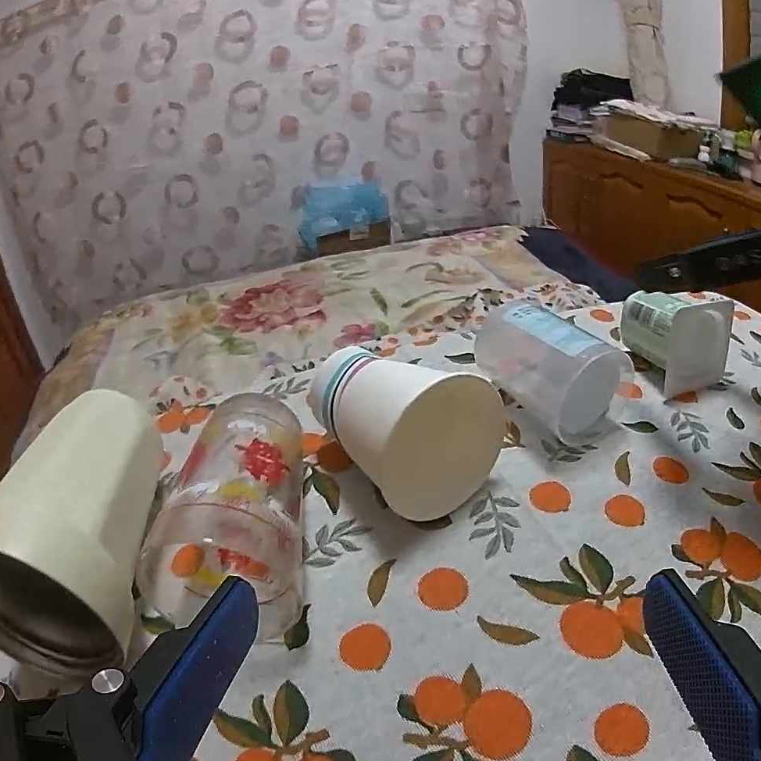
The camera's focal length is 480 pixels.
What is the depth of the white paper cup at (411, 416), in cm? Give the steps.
Physical size: about 6.2 cm
Endpoints: (355, 462), (467, 372)
Apparent size = sqrt((467 - 355)^2 + (462 - 372)^2) = 144 px
Depth = focal length * physical size / apparent size = 480 * 6.2 / 144 = 20.7 cm
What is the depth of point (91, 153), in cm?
123.8
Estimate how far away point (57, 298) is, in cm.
150.4
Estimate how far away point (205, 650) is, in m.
0.081
